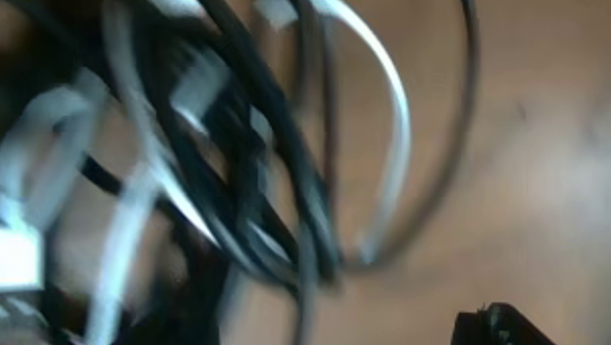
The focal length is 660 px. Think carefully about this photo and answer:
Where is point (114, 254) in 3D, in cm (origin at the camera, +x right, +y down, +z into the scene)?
(-5.7, 2.4, 20.4)

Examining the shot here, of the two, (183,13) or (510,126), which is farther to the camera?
(510,126)

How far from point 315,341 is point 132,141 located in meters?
0.108

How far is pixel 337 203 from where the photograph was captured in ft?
0.815

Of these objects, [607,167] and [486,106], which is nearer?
[486,106]

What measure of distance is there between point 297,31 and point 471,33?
88 millimetres

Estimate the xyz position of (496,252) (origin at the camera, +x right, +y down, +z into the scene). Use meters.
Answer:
(0.089, 0.037, 0.308)

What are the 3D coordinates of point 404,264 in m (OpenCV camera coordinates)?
(0.041, 0.038, 0.275)

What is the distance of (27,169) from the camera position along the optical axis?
0.184 metres

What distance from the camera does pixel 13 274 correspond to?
0.618 feet

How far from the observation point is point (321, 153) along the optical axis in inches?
9.42

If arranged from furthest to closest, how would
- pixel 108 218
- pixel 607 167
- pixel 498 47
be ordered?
pixel 607 167, pixel 498 47, pixel 108 218

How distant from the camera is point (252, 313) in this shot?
9.33 inches

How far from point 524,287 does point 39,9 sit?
0.835 ft

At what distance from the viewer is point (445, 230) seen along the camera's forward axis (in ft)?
0.935

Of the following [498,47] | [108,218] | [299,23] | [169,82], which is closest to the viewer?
[169,82]

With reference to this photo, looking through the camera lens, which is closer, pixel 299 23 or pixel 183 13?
pixel 183 13

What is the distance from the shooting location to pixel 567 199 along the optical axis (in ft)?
1.092

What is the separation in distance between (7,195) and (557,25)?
244 mm

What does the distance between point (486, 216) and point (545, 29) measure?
0.298ft

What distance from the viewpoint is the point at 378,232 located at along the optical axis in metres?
0.263

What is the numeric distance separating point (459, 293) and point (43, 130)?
193 millimetres

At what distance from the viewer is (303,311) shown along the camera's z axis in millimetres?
241
